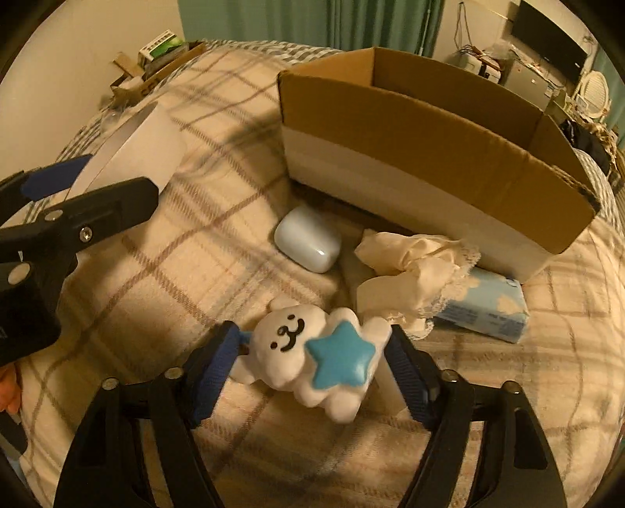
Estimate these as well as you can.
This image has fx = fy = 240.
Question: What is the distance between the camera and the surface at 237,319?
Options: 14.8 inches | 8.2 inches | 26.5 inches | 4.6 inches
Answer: 4.6 inches

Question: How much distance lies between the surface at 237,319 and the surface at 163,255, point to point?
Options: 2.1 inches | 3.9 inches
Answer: 2.1 inches

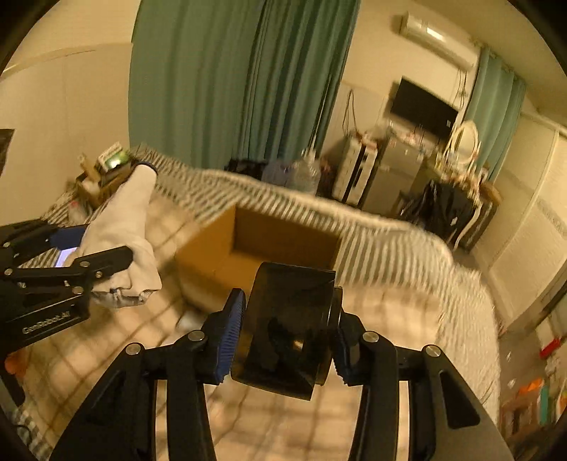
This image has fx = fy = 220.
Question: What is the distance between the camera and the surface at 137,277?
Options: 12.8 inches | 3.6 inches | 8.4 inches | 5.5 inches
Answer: 5.5 inches

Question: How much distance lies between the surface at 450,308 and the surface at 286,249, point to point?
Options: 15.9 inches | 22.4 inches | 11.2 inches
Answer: 15.9 inches

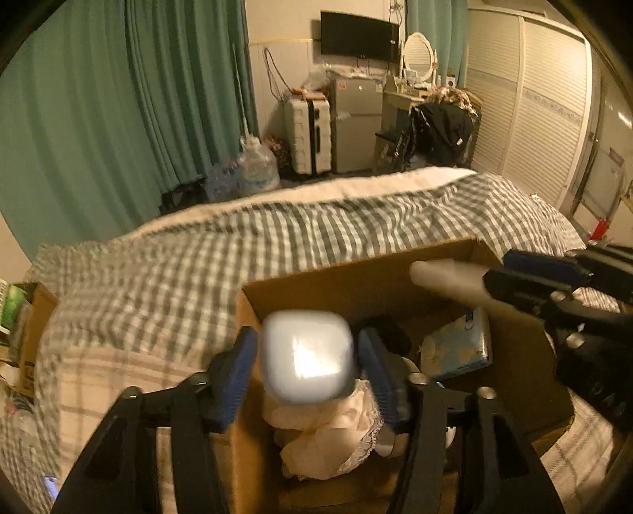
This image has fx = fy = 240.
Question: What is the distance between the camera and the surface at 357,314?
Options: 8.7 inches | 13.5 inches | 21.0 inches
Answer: 8.7 inches

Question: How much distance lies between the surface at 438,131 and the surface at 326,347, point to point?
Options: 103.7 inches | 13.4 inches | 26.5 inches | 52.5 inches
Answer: 52.5 inches

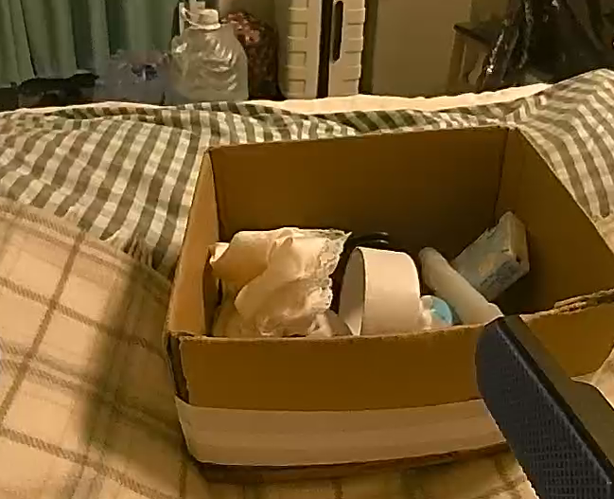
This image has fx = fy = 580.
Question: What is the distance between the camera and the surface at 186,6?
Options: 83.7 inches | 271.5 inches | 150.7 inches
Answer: 83.7 inches

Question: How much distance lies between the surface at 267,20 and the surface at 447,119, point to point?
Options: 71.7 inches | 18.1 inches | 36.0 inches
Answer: 71.7 inches

